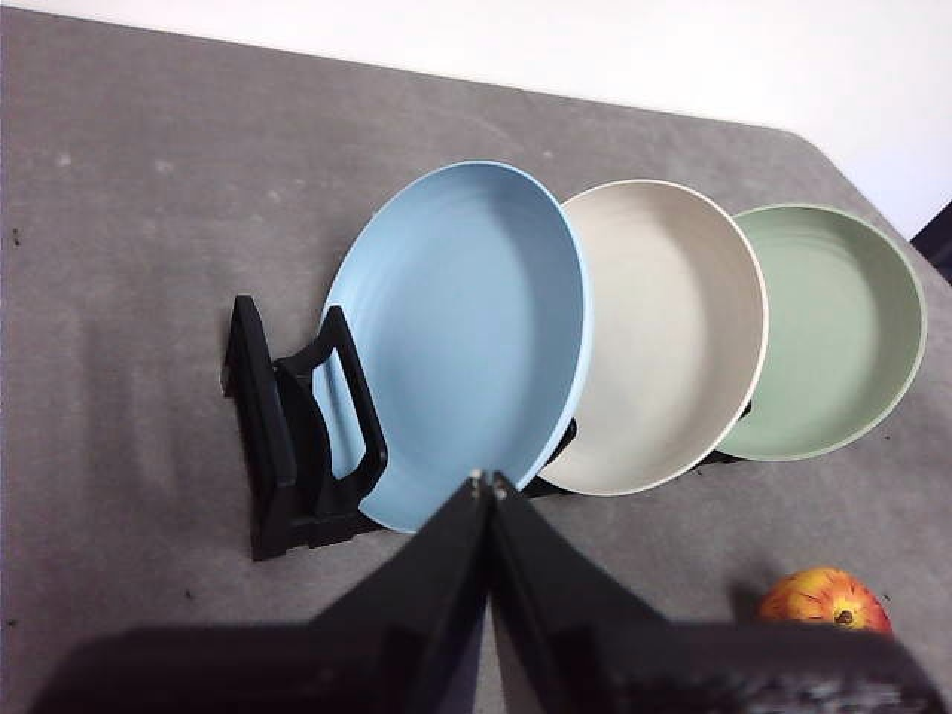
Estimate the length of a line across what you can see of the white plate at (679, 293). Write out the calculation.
Physical size ≈ 18.3 cm
Edge pixels: (647, 488), (672, 185)
Size in the image = sqrt((672 - 647)^2 + (488 - 185)^2) = 304 px
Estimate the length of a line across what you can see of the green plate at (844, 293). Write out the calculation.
Physical size ≈ 18.2 cm
Edge pixels: (817, 453), (836, 212)
Size in the image = sqrt((836 - 817)^2 + (453 - 212)^2) = 242 px
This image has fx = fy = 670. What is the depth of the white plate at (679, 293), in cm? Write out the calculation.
Depth = focal length * physical size / size in the image = 670 * 18.3 / 304 = 40.3 cm
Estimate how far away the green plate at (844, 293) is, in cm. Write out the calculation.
Depth = focal length * physical size / size in the image = 670 * 18.2 / 242 = 50.4 cm
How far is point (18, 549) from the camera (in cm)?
31.6
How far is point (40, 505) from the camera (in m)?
0.33
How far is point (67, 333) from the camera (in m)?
0.40
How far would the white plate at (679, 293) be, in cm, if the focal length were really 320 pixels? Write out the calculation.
Depth = focal length * physical size / size in the image = 320 * 18.3 / 304 = 19.3 cm
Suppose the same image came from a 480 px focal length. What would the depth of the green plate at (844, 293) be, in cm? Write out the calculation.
Depth = focal length * physical size / size in the image = 480 * 18.2 / 242 = 36.1 cm
